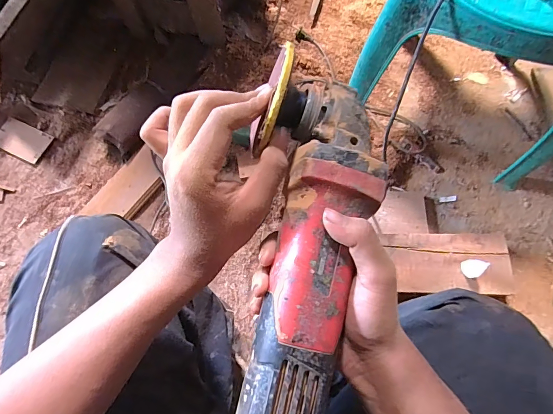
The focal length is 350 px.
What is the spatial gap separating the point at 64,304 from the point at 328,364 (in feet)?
0.84

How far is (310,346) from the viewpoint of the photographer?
0.23m

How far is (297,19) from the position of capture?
1003mm

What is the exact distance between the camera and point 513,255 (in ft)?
2.57

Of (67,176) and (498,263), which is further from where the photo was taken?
(67,176)

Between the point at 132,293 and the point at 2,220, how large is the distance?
0.78 m

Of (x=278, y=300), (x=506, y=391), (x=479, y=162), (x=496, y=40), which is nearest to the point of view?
(x=278, y=300)

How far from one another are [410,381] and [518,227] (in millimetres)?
705

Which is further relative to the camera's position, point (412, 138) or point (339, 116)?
point (412, 138)

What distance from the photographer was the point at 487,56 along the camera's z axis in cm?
96.7

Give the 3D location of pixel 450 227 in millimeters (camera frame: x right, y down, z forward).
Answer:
(388, 45, 798)

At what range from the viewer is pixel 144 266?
0.948 feet

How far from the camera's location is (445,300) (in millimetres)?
363

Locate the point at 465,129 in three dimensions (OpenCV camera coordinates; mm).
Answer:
(469, -194, 890)

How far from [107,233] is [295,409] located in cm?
25.3

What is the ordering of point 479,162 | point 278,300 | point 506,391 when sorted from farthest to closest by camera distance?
1. point 479,162
2. point 506,391
3. point 278,300

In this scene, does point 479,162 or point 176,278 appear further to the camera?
point 479,162

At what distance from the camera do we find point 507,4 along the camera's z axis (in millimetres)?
478

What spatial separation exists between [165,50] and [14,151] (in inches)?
19.20

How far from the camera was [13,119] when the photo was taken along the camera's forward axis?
910 millimetres

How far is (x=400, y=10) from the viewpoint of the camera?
55.1cm

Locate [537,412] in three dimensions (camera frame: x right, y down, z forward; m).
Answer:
(0.216, 0.170, 0.299)

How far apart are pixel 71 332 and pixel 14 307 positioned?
11.5 centimetres
